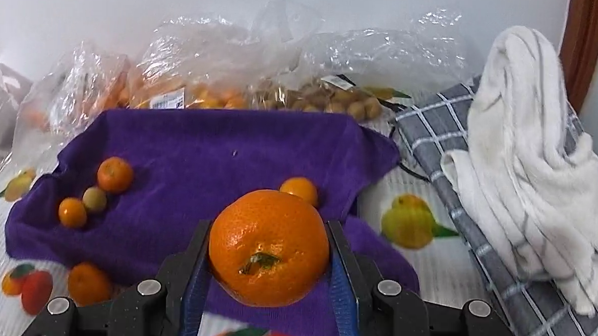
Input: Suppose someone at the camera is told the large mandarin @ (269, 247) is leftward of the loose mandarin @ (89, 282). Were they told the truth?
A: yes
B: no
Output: B: no
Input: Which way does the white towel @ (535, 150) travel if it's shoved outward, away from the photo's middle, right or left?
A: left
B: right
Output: B: right
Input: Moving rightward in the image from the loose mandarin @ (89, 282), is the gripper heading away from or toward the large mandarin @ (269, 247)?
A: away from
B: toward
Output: B: toward
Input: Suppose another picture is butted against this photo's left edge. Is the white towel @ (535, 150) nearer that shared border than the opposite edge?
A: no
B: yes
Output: A: no
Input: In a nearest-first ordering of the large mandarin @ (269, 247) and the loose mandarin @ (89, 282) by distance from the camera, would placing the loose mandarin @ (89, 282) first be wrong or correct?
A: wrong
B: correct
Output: A: wrong
